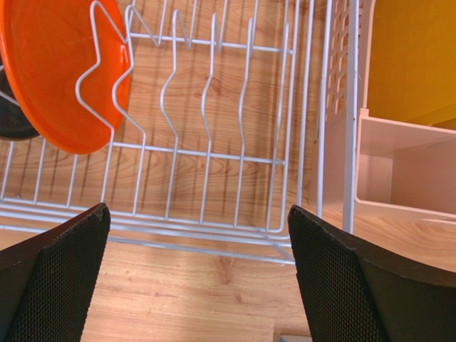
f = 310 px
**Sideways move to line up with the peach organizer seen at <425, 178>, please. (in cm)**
From here, 19.2 centimeters right.

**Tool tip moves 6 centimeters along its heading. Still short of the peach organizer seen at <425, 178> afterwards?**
Yes.

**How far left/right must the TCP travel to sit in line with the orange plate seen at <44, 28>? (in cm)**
My estimate is 10.6 centimeters left.

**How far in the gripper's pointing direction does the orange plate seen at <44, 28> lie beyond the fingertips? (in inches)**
About 5.0 inches along the axis.

